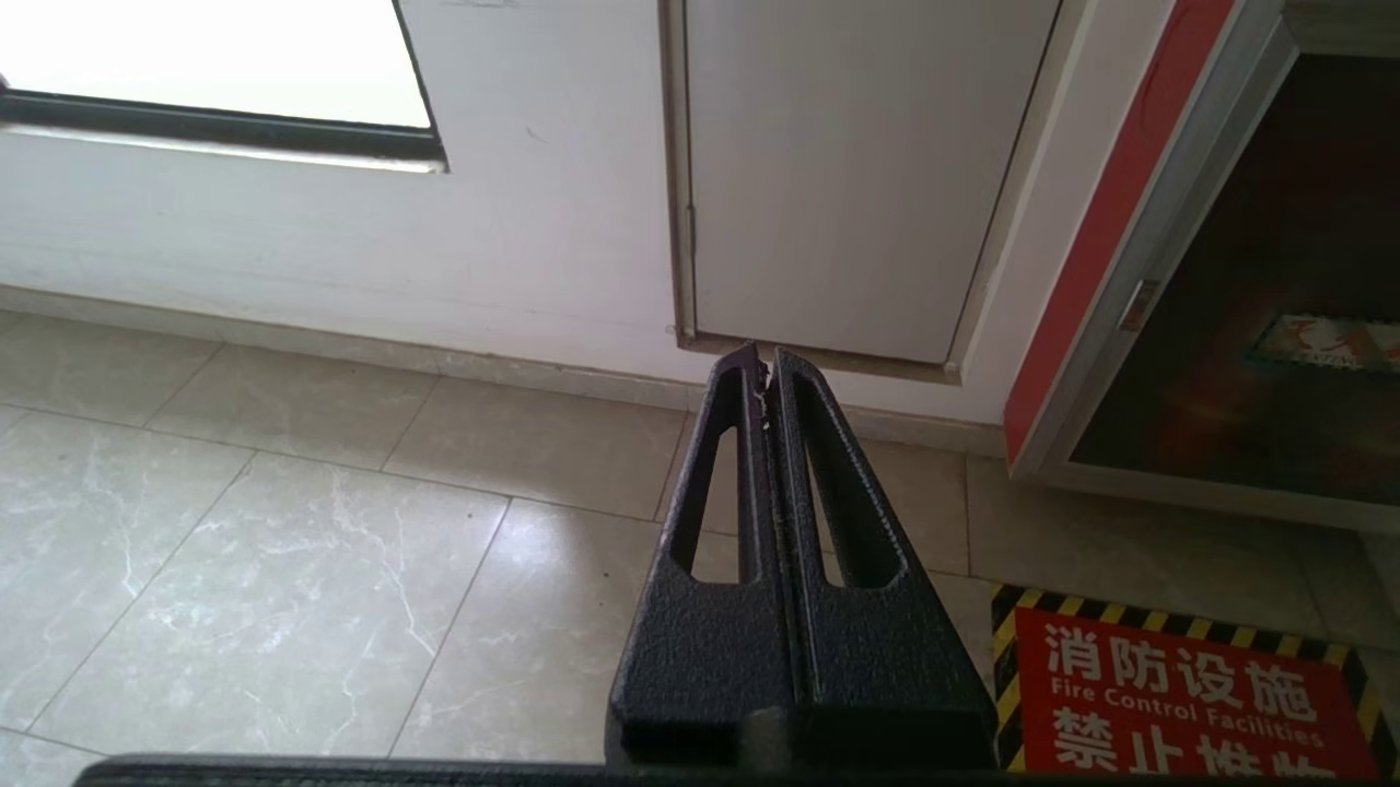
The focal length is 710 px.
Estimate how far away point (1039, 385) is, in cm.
115.7
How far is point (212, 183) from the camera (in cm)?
137.2
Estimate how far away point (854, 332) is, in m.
1.36
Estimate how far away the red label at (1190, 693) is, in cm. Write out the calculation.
True size: about 51.9 cm
Opposite edges: (1021, 689), (1348, 697)
Size in the image = sqrt((1348 - 1021)^2 + (697 - 689)^2) = 327 px
Depth = focal length * true size / size in the image = 710 * 51.9 / 327 = 112.7 cm
